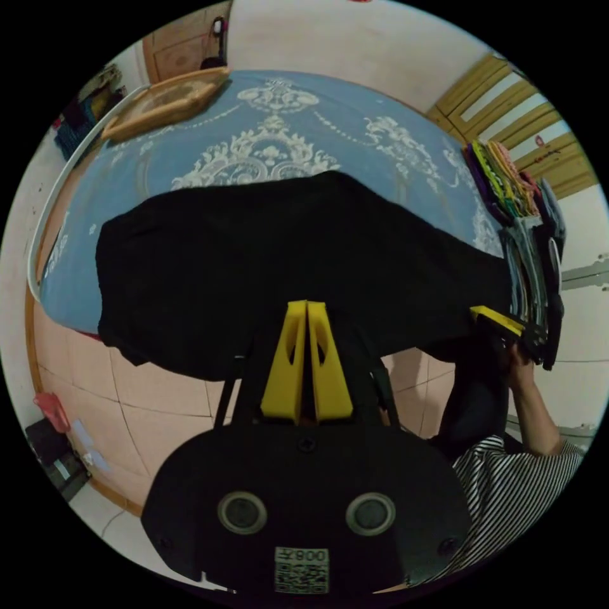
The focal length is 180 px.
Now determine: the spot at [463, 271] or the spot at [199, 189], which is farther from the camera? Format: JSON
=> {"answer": "spot at [463, 271]"}
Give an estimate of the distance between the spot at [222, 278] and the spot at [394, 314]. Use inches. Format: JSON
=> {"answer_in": 13.1}
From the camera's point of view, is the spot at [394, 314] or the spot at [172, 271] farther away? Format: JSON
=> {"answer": "spot at [394, 314]"}
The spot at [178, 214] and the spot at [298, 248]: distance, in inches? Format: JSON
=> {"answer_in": 9.4}
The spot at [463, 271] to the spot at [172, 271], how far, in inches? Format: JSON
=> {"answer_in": 27.7}
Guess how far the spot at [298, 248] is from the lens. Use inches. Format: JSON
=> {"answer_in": 11.8}
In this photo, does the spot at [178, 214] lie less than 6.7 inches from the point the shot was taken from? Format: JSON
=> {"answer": false}
